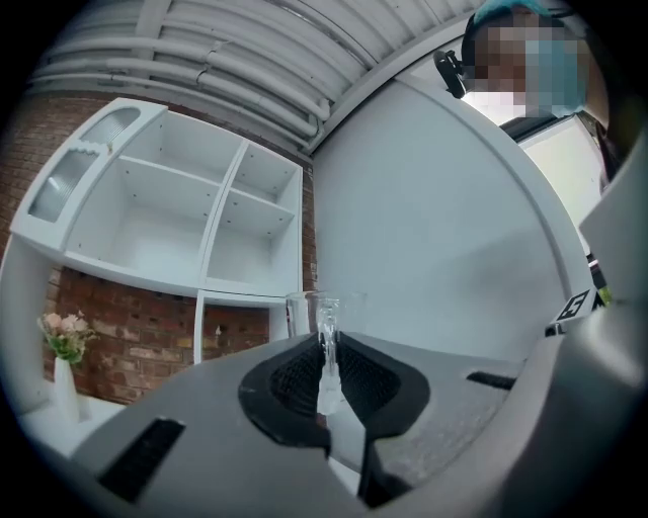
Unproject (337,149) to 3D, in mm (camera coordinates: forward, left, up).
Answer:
(1130, -98, 922)

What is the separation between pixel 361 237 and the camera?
0.768 meters

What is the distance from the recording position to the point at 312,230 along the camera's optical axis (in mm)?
1100

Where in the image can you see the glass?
(326, 340)

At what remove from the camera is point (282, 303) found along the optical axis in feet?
1.480

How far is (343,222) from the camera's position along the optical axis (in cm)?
89.8

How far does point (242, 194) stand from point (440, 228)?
0.716 m

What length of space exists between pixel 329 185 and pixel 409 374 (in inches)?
47.65

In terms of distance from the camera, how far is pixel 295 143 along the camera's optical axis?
133.6 cm

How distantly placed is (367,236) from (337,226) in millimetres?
244

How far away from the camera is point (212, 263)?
20.97 inches

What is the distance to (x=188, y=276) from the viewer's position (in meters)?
0.294

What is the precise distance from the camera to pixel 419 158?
57.8 cm

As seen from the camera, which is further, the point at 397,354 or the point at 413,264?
the point at 413,264

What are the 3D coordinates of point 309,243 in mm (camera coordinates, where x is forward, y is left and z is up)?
(1038, 115, 102)

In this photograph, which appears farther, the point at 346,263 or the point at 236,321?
the point at 346,263

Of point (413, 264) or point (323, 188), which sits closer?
point (413, 264)

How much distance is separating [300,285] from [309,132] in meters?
1.242
